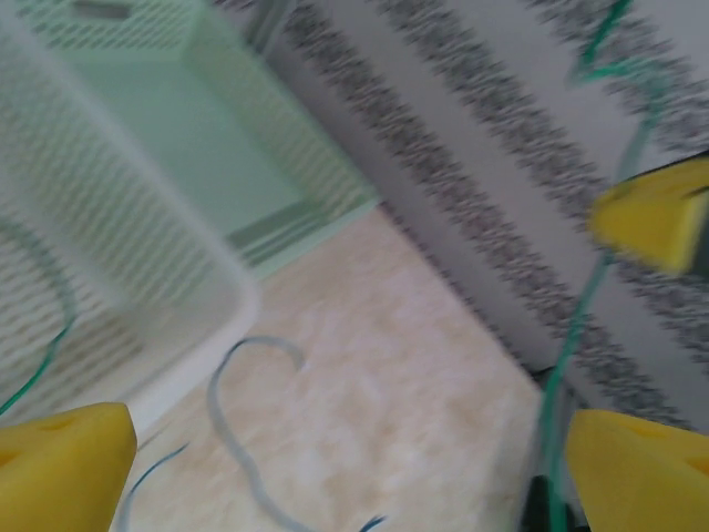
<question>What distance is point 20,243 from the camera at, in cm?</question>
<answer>Point 20,243 sits about 32.3 centimetres away.</answer>
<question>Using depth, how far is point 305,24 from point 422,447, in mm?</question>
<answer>Close to 637 millimetres.</answer>
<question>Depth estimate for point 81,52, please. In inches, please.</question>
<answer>Maybe 17.8 inches.</answer>
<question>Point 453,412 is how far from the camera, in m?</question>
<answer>0.509 metres from the camera.</answer>
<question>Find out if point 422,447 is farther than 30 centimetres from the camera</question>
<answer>Yes</answer>
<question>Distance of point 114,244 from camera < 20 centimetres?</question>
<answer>No</answer>
